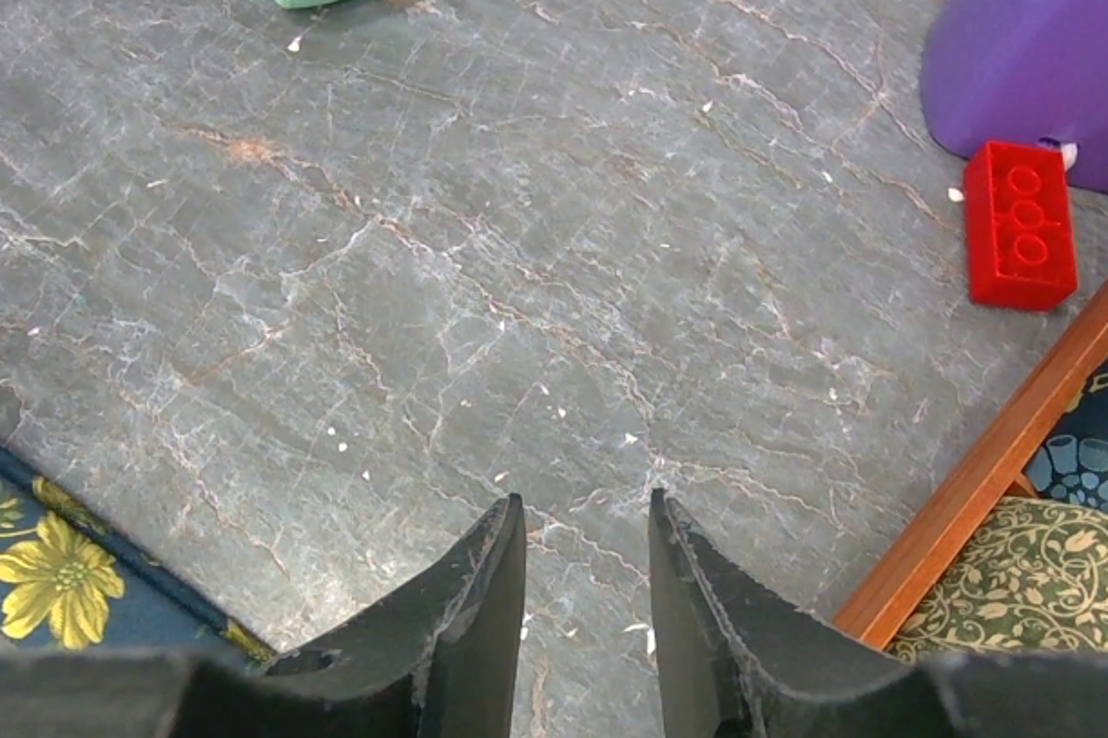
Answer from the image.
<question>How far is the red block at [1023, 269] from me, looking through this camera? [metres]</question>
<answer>0.292 m</answer>
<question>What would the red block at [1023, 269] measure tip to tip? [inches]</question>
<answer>2.6 in</answer>
